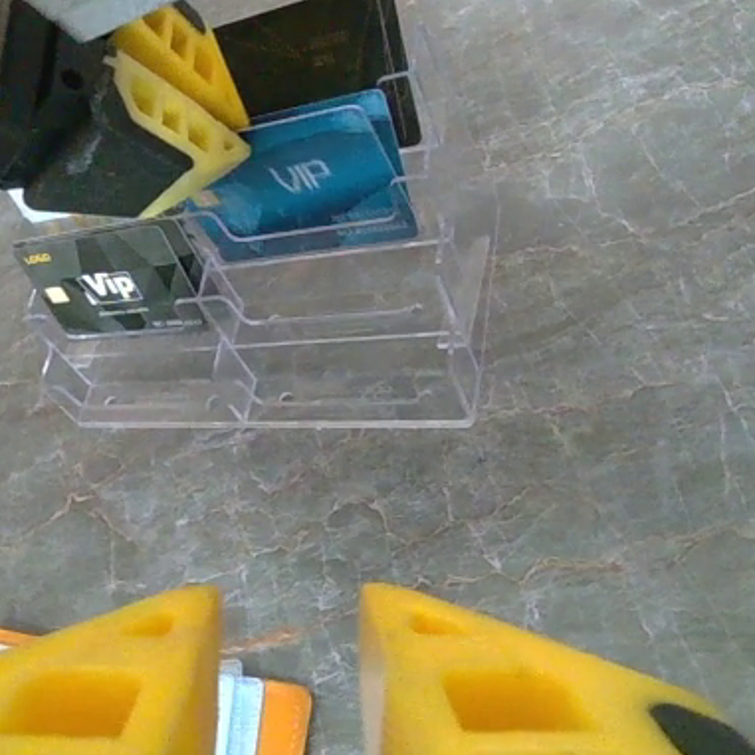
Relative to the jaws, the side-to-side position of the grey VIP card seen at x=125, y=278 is seven centimetres left.
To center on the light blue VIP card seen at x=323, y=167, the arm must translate right.
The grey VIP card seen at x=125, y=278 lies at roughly thirty-three centimetres from the camera.
